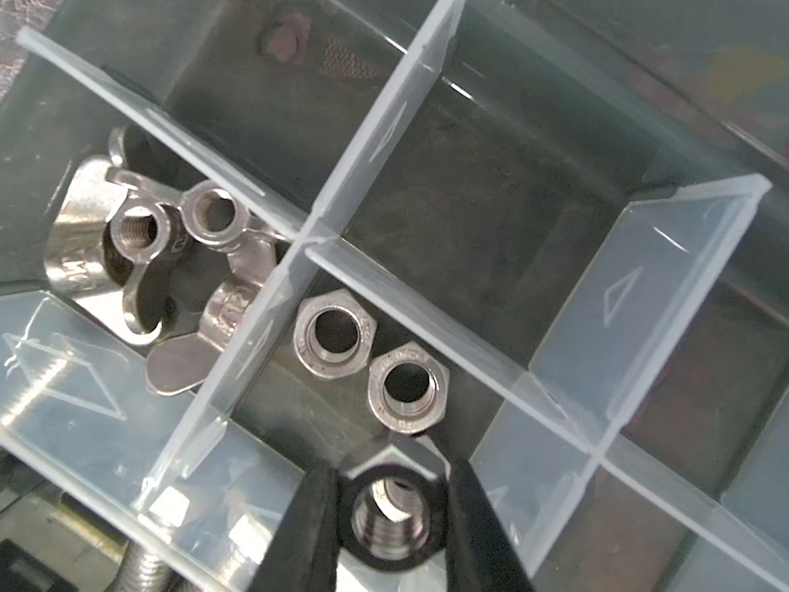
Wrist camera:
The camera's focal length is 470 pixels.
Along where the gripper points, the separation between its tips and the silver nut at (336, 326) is 58 millimetres.
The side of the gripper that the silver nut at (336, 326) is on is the left.
